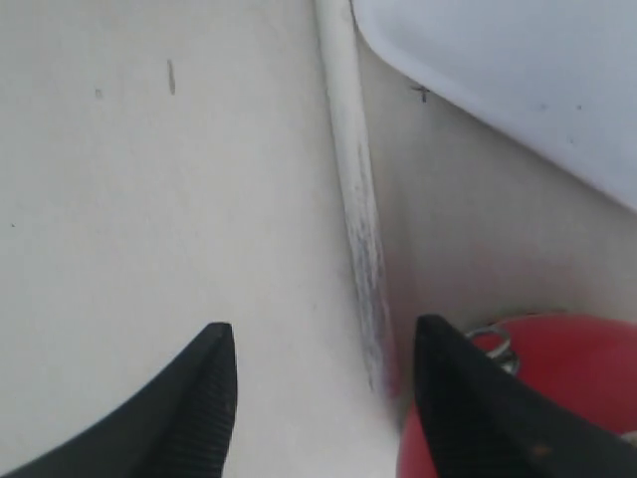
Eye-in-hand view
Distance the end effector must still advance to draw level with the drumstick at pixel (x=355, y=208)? 3.9 inches
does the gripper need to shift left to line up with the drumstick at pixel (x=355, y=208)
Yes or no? no
